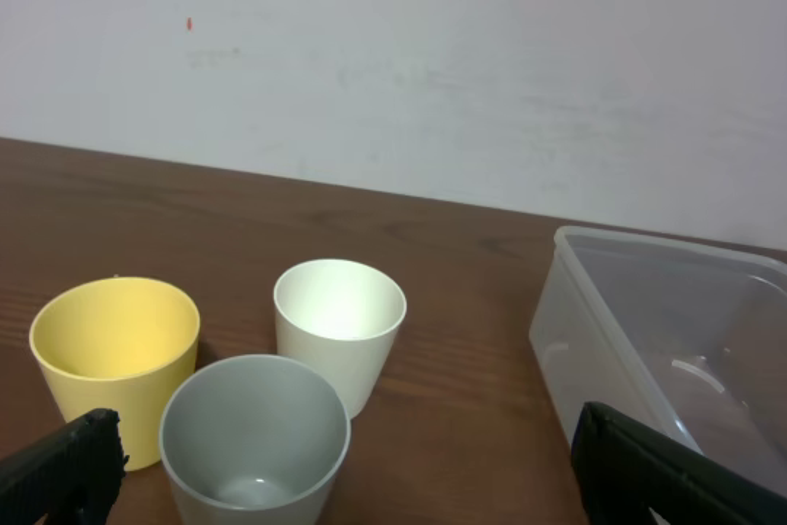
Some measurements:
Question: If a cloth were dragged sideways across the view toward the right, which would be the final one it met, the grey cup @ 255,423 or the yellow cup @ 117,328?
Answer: The grey cup

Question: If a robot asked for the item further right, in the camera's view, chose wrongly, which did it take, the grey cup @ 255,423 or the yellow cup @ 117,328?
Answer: The yellow cup

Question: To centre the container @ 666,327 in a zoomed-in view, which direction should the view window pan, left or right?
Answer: Right

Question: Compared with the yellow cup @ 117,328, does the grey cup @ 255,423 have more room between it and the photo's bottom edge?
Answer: No

